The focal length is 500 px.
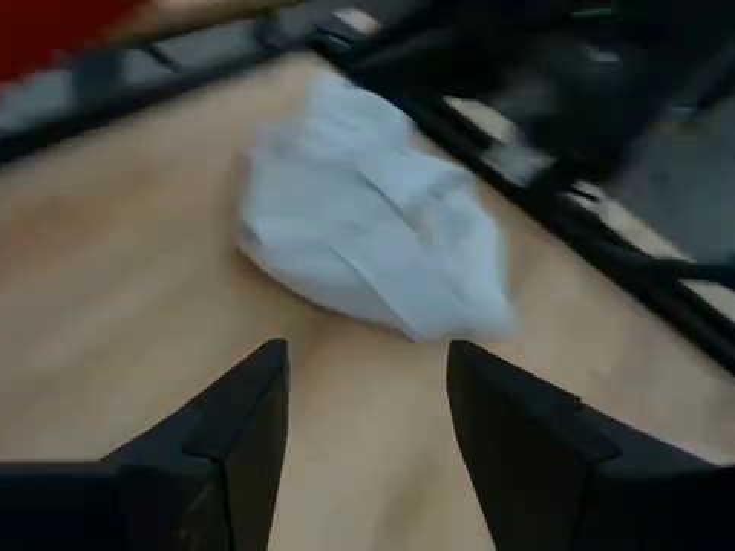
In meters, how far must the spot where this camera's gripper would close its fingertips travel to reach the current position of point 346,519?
0.259

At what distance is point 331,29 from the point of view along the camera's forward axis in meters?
0.689

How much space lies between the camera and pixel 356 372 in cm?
39.6

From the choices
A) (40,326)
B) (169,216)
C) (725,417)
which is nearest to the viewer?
(40,326)

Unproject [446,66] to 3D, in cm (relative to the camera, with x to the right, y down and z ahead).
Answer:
(4.4, -11.7, 28.1)

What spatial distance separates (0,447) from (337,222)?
26.8 cm

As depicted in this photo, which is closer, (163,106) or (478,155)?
(163,106)

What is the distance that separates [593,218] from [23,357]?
0.639m

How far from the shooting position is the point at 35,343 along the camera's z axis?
0.302m

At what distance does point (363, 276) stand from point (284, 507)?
0.176 metres

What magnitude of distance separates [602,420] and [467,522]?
0.336 m

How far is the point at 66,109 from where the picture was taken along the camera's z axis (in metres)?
0.404

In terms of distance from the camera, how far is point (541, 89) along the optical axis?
272mm

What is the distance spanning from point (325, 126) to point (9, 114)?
257 millimetres

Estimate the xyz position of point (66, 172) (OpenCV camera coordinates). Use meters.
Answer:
(-0.245, -0.084, 0.385)

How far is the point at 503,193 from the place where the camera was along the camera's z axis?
0.648 m

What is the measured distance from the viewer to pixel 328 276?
391mm

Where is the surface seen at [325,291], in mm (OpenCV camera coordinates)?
(-35, 13, 400)

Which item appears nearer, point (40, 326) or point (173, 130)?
point (40, 326)

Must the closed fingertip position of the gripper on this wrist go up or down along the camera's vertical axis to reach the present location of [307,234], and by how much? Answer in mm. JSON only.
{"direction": "up", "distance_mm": 52}

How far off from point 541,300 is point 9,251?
0.496 metres

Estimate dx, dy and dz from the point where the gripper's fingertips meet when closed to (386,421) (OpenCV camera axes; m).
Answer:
(0.012, 0.093, 0.273)

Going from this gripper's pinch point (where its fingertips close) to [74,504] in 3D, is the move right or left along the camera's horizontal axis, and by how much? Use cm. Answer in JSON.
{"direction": "left", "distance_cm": 2.3}

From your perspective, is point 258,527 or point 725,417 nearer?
point 258,527

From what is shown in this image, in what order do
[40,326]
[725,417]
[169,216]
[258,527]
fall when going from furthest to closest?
[725,417]
[169,216]
[40,326]
[258,527]

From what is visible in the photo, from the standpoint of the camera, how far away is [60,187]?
0.374 m

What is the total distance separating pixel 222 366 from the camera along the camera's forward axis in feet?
1.148
